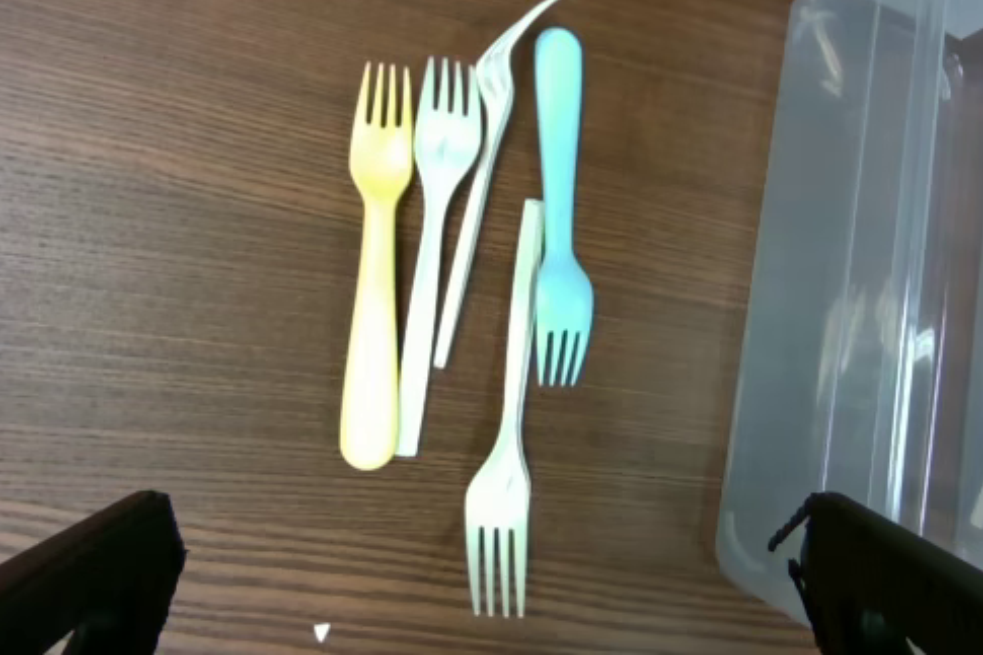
Prompt: By how much, and which way, is the white fork at pixel column 499, row 485 off to the side of the gripper? Answer in centimetres.
Response: 0.3 centimetres right

Prompt: relative position of the container at pixel column 959, row 100 wrt fingertips in gripper coords
Answer in centimetres.
Response: 25.6 centimetres right / 0.9 centimetres up / 29.7 centimetres forward

Prompt: The blue handle at pixel column 558, row 65 left of the gripper?
Response: Nope

